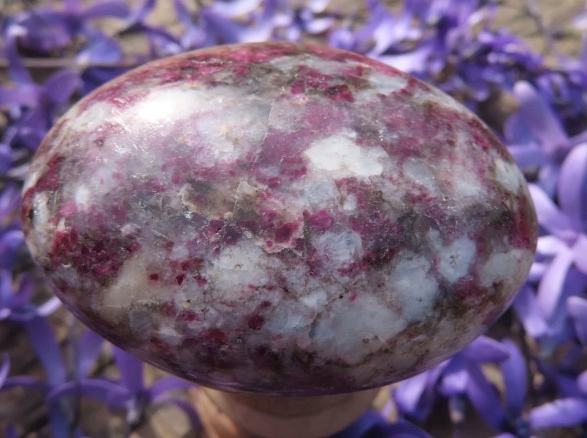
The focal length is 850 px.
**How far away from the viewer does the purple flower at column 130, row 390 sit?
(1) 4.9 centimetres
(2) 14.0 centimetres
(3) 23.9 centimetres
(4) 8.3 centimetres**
(2)

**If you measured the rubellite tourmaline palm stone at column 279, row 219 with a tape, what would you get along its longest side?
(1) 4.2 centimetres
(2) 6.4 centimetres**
(2)

